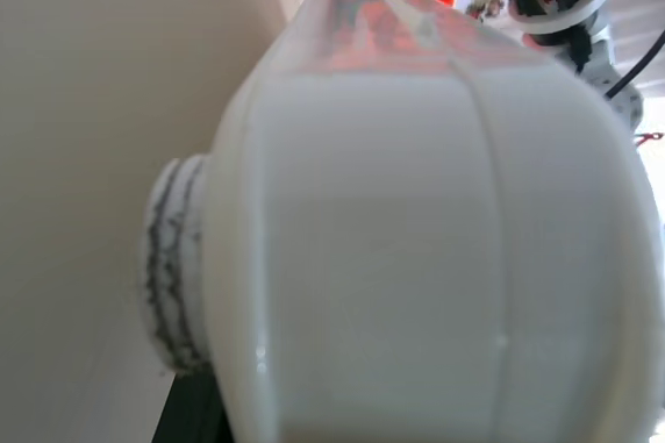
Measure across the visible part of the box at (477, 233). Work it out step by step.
True span ≈ 6.3 cm
Endpoints: (204, 233), (662, 233)
Apparent span = 662 - 204 = 458 px
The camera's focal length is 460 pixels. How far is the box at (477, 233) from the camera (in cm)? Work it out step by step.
Depth = focal length * true span / apparent span = 460 * 6.3 / 458 = 6.3 cm
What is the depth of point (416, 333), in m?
0.061
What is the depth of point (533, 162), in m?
0.062
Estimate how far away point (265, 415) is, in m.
0.062
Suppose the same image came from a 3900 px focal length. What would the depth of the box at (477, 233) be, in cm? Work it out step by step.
Depth = focal length * true span / apparent span = 3900 * 6.3 / 458 = 53.6 cm
